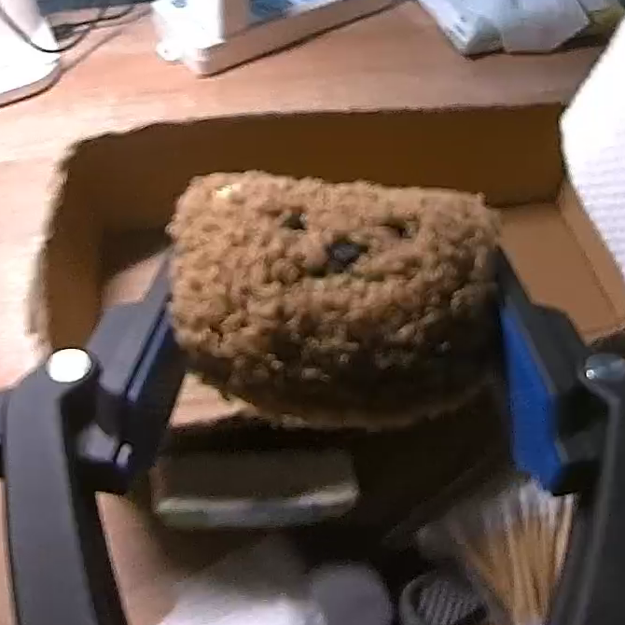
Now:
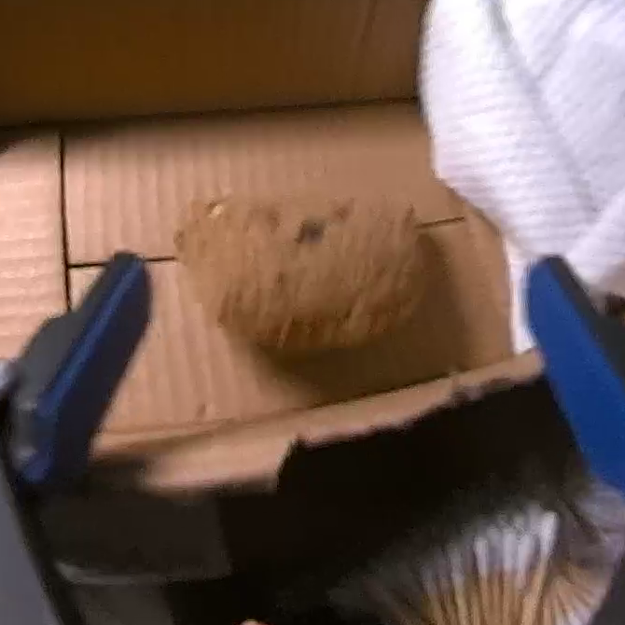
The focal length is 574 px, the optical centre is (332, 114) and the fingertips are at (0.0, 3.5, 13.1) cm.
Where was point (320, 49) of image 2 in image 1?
[399, 178]
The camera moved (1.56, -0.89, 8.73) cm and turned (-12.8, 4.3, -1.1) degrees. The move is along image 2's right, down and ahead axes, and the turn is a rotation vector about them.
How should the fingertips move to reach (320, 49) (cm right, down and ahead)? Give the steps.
Match in image 1: (399, 178)
Lens distortion: small
With the camera's turn undone = (399, 178) rotated by (12.8, -4.3, 1.1) degrees = (355, 50)
Parallax in x = 355 - 320 = 35 px
Pixels from centre = 355 - 332 = 23 px
Depth = (focal length * move right - pixels from centre * move ahead) / parallax = (574 * 1.56 - 23 * 8.73) / 35 = (895.44 - 200.79) / 35 = 694.65 / 35 = 19.8 cm
Right of the camera = (x - centre x) * depth / focal length = (320 - 332) * 19.8 / 574 = -0.4 cm
Down from the camera = (y - centre y) * depth / focal length = (49 - 114) * 19.8 / 574 = -2.2 cm
From the fingertips = (right, down, depth) - fingertips = (-0.4, -2.2, 19.8) - (0.0, 3.5, 13.1) = (-0.4, -5.7, 6.7) cm
Would the fingertips close on that exact spot? no
